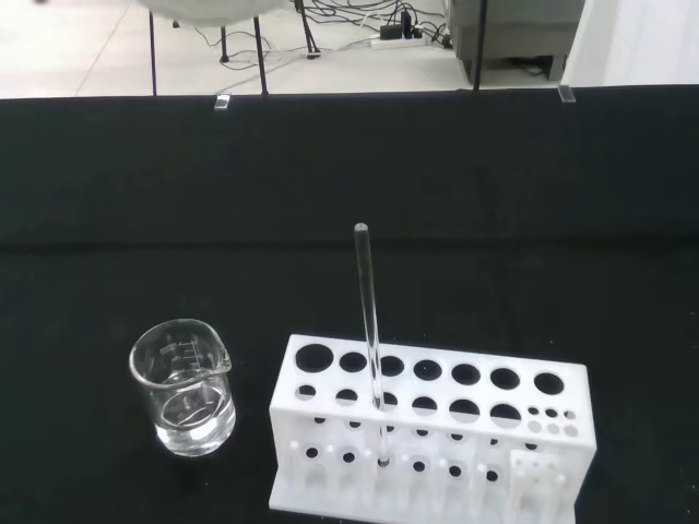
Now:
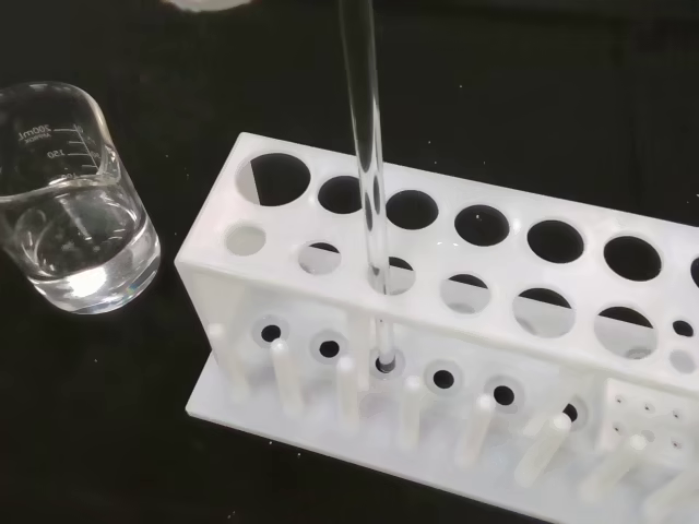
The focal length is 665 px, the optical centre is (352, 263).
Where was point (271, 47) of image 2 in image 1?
[280, 275]
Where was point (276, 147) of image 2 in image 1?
[312, 341]
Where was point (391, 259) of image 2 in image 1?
[384, 393]
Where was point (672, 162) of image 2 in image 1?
[534, 323]
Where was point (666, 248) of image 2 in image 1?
[521, 371]
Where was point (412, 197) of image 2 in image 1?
[389, 359]
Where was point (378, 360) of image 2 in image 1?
[379, 460]
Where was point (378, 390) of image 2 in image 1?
[381, 478]
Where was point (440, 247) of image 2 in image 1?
[408, 384]
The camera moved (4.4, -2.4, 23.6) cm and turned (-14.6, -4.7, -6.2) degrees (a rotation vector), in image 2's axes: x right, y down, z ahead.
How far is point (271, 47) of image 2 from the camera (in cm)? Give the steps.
Match in image 1: (280, 275)
Lens distortion: small
With the camera's turn undone = (280, 275) rotated by (14.6, 4.7, 6.2) degrees = (342, 98)
Shift in x = 342 - 271 = 71 px
Pixels from centre = 342 - 352 = -10 px
Depth = (focal length · move right - pixels from centre · move ahead) / shift = (665 · 4.4 - (-10) · 23.6) / 71 = (2926 - (-236)) / 71 = 3162 / 71 = 44.5 cm
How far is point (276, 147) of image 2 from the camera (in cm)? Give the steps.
Match in image 1: (312, 341)
Lens distortion: small
With the camera's turn undone = (312, 341) rotated by (14.6, 4.7, 6.2) degrees = (368, 169)
Shift in x = 368 - 276 = 92 px
Pixels from centre = 368 - 352 = 16 px
Depth = (focal length · move right - pixels from centre · move ahead) / shift = (665 · 4.4 - 16 · 23.6) / 92 = (2926 - 377.6) / 92 = 2548.4 / 92 = 27.7 cm
